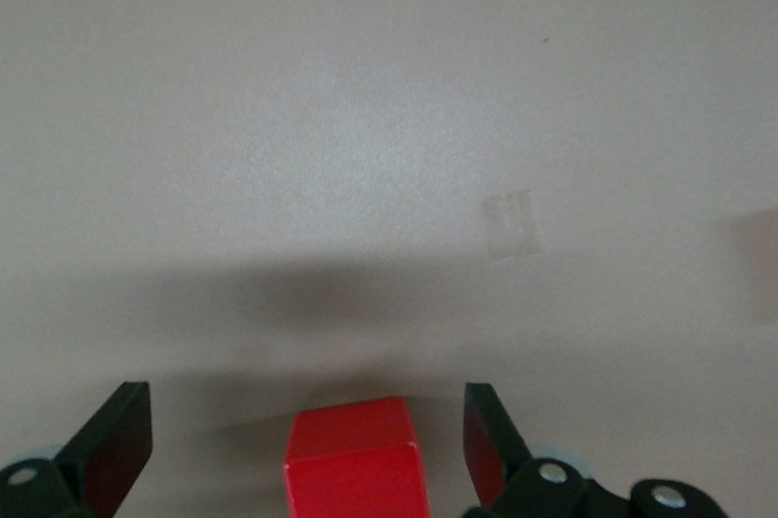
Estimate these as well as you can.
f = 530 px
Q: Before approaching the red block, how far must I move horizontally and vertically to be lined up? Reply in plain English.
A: 1.4 cm right and 4.0 cm down, then it's aligned.
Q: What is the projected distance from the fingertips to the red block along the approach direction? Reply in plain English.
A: About 2.6 cm, forward only.
